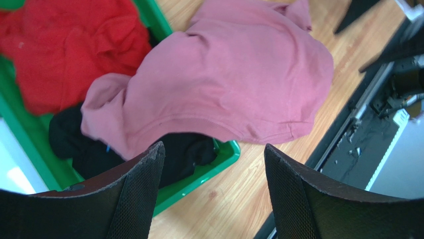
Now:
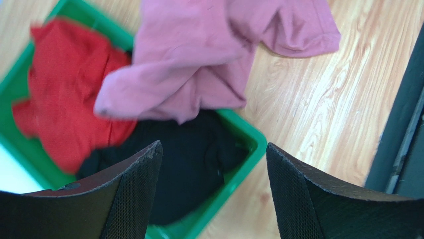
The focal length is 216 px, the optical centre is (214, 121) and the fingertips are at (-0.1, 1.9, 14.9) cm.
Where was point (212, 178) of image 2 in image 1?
[188, 168]
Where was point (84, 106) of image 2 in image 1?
[93, 59]
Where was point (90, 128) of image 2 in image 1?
[88, 81]
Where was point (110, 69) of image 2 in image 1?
[132, 40]
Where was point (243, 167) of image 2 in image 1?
[219, 165]
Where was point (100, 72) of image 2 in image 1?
[123, 36]
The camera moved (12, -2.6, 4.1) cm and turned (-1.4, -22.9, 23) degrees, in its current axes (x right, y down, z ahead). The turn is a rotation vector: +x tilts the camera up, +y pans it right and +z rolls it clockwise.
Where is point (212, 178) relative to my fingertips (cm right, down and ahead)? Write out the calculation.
Match in image 1: (188, 168)
Lens distortion: small
With the camera's turn undone = (188, 168) rotated by (1.4, 22.9, -23) degrees = (294, 154)
Parallax in x = 294 - 212 = 82 px
Pixels from centre = 294 - 214 = 80 px
Depth = (focal length × move right - pixels from centre × move ahead) / parallax = (216 × 12 - 80 × 4.1) / 82 = (2592 - 328) / 82 = 2264 / 82 = 27.6 cm
Right of the camera = (x - centre x) × depth / focal length = (212 - 214) × 27.6 / 216 = -0.3 cm
Down from the camera = (y - centre y) × depth / focal length = (178 - 121) × 27.6 / 216 = 7.3 cm
From the fingertips = (right, down, depth) - fingertips = (-0.3, 7.3, 27.6) - (-0.1, 1.9, 14.9) = (-0.2, 5.4, 12.7) cm
Between the fingers? no
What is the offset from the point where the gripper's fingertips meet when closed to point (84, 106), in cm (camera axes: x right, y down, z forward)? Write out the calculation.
Match in image 1: (93, 59)
Lens distortion: small
With the camera's turn undone = (93, 59) rotated by (1.4, 22.9, -23) degrees = (175, 92)
Parallax in x = 175 - 84 = 91 px
Pixels from centre = 175 - 214 = -39 px
Depth = (focal length × move right - pixels from centre × move ahead) / parallax = (216 × 12 - (-39) × 4.1) / 91 = (2592 - (-159.9)) / 91 = 2751.9 / 91 = 30.2 cm
Right of the camera ≈ -18.4 cm
Down from the camera ≈ -2.1 cm
From the fingertips = (right, down, depth) - fingertips = (-18.4, -2.1, 30.2) - (-0.1, 1.9, 14.9) = (-18.3, -4.0, 15.3) cm
Between the fingers? no
